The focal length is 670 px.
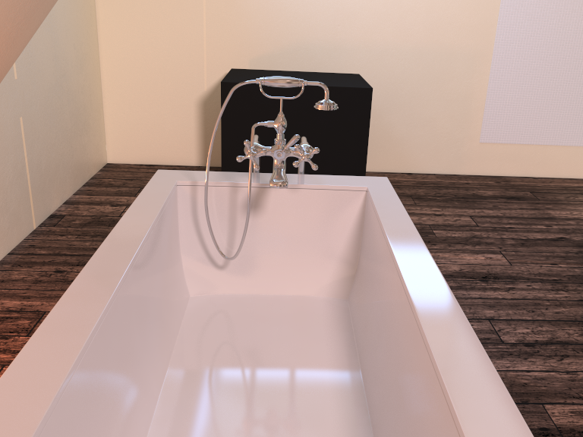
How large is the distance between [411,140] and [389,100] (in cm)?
36

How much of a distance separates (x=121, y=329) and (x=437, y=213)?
3.08 meters

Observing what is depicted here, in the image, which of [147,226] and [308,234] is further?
[308,234]

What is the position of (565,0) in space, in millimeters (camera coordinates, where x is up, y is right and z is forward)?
(1569, 1974, 4800)

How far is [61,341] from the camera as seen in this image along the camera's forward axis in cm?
118

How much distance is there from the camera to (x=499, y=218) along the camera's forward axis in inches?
164

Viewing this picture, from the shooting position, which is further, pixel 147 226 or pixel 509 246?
pixel 509 246

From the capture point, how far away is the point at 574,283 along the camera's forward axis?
3.19 meters

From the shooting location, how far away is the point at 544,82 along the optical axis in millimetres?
4989

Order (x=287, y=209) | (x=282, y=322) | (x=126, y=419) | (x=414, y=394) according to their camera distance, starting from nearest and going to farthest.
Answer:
(x=414, y=394), (x=126, y=419), (x=282, y=322), (x=287, y=209)

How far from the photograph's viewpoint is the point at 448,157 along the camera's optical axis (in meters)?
5.19

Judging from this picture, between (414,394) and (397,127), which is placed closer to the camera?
(414,394)

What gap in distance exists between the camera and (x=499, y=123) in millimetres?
5092

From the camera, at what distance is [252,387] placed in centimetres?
172

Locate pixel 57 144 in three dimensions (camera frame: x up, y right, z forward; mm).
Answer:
(433, -1373, 4045)

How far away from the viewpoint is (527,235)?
3.86 m

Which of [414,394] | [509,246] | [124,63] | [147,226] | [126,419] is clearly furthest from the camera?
[124,63]

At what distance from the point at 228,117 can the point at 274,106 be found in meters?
0.28

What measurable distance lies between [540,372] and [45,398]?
1.90m

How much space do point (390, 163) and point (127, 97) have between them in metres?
2.03

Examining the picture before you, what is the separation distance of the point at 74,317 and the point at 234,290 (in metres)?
1.02

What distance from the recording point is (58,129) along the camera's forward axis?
160 inches

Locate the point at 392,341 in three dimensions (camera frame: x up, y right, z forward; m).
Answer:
(-0.29, 0.24, 1.56)
